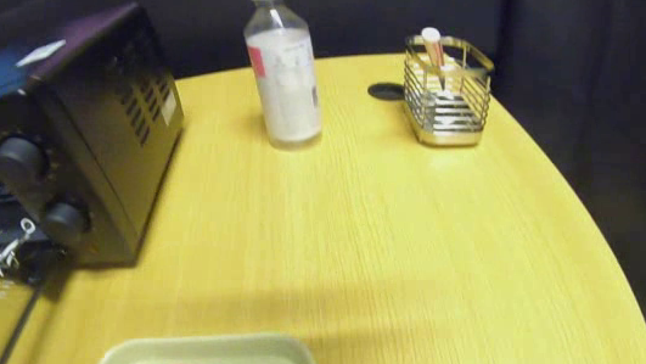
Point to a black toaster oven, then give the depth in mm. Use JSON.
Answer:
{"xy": [27, 146], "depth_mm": 201}

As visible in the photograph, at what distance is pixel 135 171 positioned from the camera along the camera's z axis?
1.016 feet

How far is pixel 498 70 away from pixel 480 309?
0.811m

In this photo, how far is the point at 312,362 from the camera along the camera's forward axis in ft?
0.714

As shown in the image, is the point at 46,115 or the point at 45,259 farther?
the point at 45,259

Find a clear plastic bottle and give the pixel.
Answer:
(282, 67)

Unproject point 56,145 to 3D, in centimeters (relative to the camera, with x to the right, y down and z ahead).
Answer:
(-16.5, -3.4, 21.2)

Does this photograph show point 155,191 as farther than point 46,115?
Yes

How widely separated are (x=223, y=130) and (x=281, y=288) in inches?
10.52

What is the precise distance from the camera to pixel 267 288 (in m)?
0.275

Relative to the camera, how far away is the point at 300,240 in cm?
31.2

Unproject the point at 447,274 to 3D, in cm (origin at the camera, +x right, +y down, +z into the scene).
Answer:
(9.4, 7.2, 27.4)

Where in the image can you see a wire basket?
(447, 89)

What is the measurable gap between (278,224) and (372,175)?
4.16 inches

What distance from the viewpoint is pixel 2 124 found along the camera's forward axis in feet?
0.617

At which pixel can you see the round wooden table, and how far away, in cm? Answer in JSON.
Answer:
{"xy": [416, 256], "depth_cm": 29.0}

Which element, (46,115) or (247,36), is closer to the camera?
(46,115)

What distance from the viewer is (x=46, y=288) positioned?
0.925 ft

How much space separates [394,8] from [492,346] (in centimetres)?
71.1

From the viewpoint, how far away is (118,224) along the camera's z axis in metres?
0.272

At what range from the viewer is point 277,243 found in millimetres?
311
